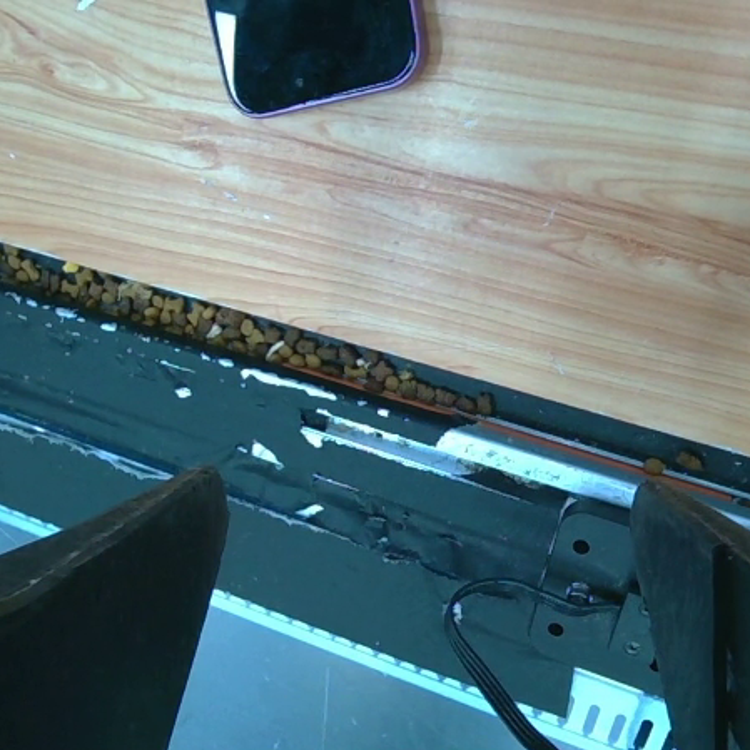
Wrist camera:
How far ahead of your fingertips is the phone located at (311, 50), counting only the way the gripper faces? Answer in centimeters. About 14.8 cm along the axis.
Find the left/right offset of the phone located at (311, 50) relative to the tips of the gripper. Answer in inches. Just about 1.6 in to the left.
